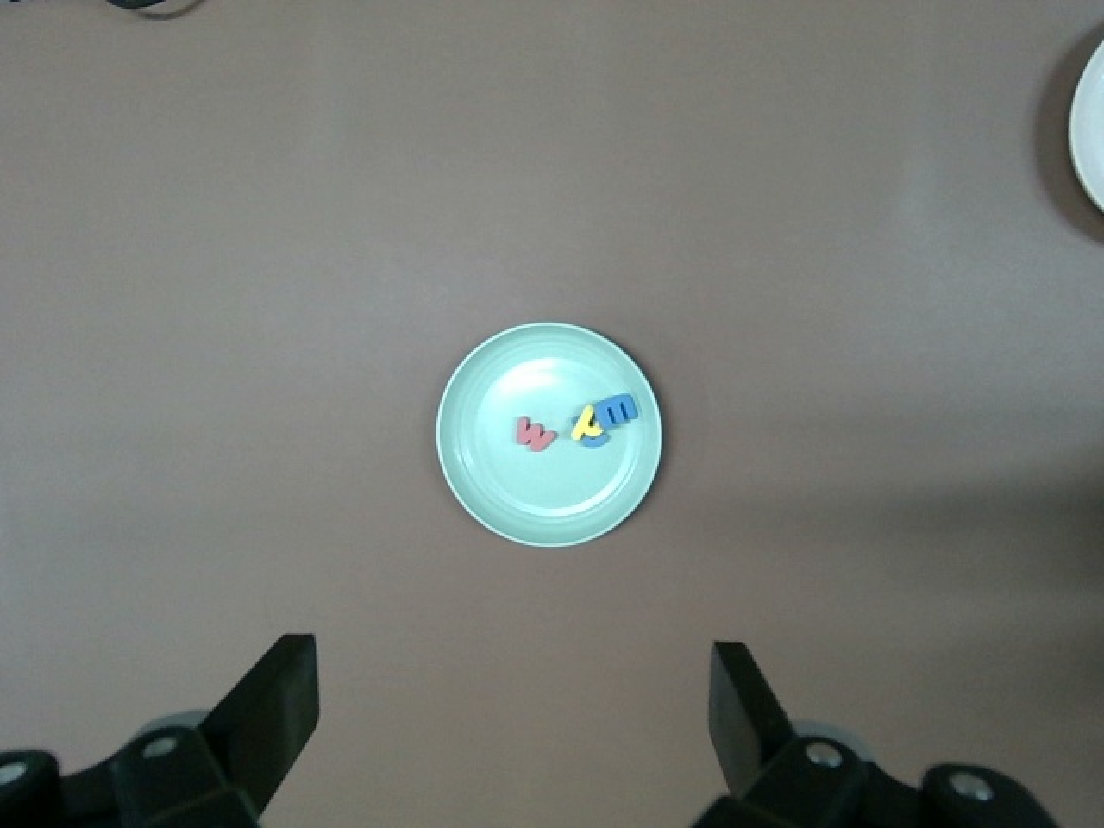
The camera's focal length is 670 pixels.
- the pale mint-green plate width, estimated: 19.9 cm
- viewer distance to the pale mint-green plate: 61.1 cm
